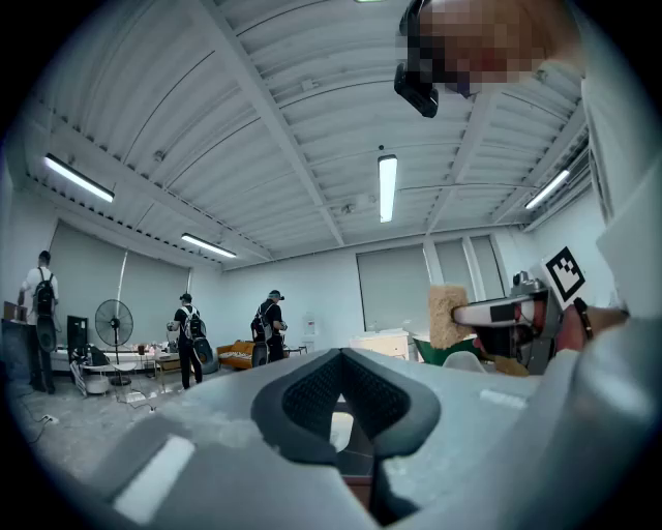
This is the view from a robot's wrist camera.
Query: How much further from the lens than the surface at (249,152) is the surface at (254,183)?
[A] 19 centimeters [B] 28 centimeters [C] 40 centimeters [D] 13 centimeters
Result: [C] 40 centimeters
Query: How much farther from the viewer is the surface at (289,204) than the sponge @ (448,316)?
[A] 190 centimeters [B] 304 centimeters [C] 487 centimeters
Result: [A] 190 centimeters
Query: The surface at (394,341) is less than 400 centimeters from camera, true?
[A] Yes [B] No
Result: [A] Yes
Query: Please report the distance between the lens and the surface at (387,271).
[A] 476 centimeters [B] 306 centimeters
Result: [B] 306 centimeters
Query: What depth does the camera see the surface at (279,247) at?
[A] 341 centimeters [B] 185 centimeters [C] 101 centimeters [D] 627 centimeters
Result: [A] 341 centimeters
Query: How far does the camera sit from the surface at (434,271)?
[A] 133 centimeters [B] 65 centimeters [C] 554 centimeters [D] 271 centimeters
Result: [D] 271 centimeters
